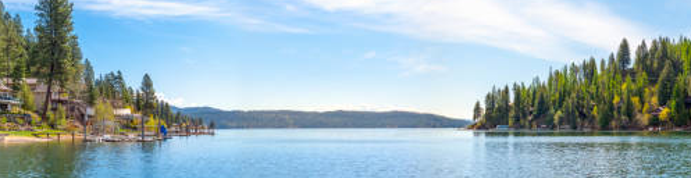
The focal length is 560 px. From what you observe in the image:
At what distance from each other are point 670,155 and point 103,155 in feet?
202

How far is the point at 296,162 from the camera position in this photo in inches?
2241

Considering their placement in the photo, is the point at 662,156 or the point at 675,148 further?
the point at 675,148

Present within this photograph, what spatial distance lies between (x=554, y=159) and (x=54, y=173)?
1803 inches

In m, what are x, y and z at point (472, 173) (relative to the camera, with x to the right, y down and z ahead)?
(9.99, 6.65, 44.27)

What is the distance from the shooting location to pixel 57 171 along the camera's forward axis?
40.3 m

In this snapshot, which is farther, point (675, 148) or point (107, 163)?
point (675, 148)

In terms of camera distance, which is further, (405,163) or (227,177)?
(405,163)

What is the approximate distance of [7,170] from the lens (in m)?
39.8

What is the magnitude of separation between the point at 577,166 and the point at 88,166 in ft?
136

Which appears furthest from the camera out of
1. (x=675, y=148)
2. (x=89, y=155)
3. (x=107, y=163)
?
(x=675, y=148)

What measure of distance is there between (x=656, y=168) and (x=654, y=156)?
15.8 meters

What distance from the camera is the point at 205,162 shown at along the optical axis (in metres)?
56.1

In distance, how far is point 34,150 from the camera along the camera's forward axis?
202 feet

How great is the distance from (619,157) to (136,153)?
54073 mm

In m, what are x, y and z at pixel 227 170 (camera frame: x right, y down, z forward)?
(-9.95, 6.84, 46.59)

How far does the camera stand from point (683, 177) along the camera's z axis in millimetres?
39345

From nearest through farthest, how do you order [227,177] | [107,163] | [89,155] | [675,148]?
[227,177] → [107,163] → [89,155] → [675,148]

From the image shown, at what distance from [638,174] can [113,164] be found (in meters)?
42.5

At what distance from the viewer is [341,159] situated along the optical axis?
202 feet

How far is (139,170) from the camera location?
4429 centimetres

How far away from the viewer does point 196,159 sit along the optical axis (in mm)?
60302

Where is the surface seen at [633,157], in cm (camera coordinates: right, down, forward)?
(2983, 714, 5842)
